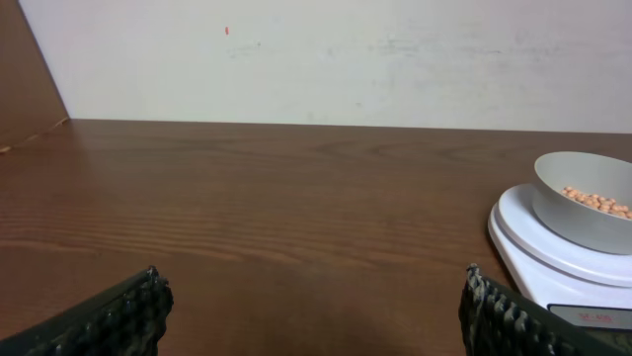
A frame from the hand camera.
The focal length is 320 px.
### distance left right from fingers to the scale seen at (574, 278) in centimetres?
21.7 centimetres to the right

### gripper to the bowl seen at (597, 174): go left or go right?
Right

### Still short of the bowl after the jaws advance 40 centimetres straight ahead? Answer yes or no.
No

### Advance the TCP 20 centimetres along its approach direction: would it remain short of the scale? Answer yes or no.
No

